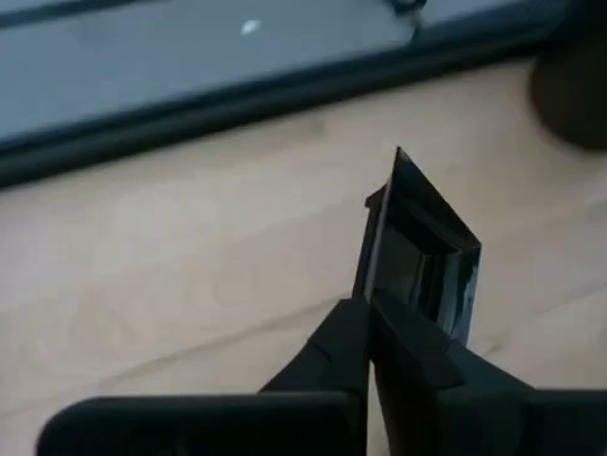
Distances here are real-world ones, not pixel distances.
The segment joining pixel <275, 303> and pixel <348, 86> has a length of 137mm.
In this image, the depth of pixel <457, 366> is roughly 64mm.
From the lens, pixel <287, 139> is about 252mm away.
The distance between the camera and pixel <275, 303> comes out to 218mm.
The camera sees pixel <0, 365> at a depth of 204mm.
